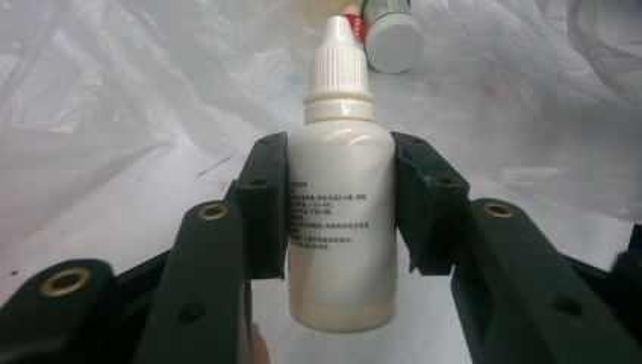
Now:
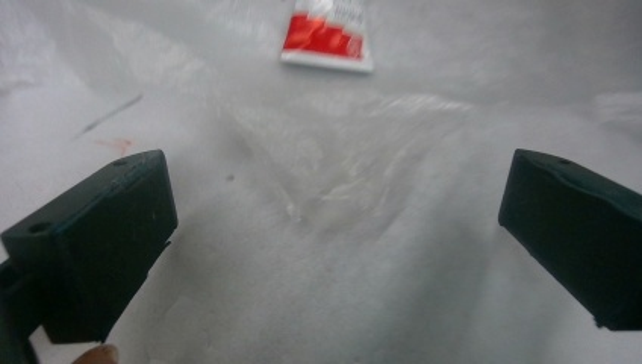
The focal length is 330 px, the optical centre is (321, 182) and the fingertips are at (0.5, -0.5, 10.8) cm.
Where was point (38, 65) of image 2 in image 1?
[172, 135]
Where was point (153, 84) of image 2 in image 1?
[238, 149]
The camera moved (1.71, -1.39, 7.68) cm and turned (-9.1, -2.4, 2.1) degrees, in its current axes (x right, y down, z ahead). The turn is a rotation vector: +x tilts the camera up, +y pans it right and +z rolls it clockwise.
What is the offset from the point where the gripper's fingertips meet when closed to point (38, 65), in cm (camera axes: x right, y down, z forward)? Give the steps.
Same point in image 1: (172, 135)
Lens distortion: small
Without the rotation = (172, 135) rotated by (9.1, 2.4, -2.1) degrees = (181, 87)
Shift in x = 181 - 38 = 143 px
Pixels from centre = 181 - 321 = -140 px
Depth = (focal length × move right - pixels from centre × move ahead) / shift = (330 × 1.71 - (-140) × 7.68) / 143 = (564.3 - (-1075.2)) / 143 = 1639.5 / 143 = 11.5 cm
Right of the camera = (x - centre x) × depth / focal length = (38 - 321) × 11.5 / 330 = -9.9 cm
Down from the camera = (y - centre y) × depth / focal length = (65 - 182) × 11.5 / 330 = -4.1 cm
Offset = (right, down, depth) - fingertips = (-9.9, -4.1, 11.5) - (0.5, -0.5, 10.8) = (-10.4, -3.6, 0.7) cm
Is that point where the fingertips would close? no
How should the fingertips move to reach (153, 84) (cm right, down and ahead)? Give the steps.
Same point in image 1: (238, 149)
Lens distortion: small
Without the rotation = (238, 149) rotated by (9.1, 2.4, -2.1) degrees = (248, 98)
Shift in x = 248 - 153 = 95 px
Pixels from centre = 248 - 321 = -73 px
Depth = (focal length × move right - pixels from centre × move ahead) / shift = (330 × 1.71 - (-73) × 7.68) / 95 = (564.3 - (-560.64)) / 95 = 1124.94 / 95 = 11.8 cm
Right of the camera = (x - centre x) × depth / focal length = (153 - 321) × 11.8 / 330 = -6.0 cm
Down from the camera = (y - centre y) × depth / focal length = (84 - 182) × 11.8 / 330 = -3.5 cm
Offset = (right, down, depth) - fingertips = (-6.0, -3.5, 11.8) - (0.5, -0.5, 10.8) = (-6.5, -3.0, 1.0) cm
Is that point where the fingertips would close? no
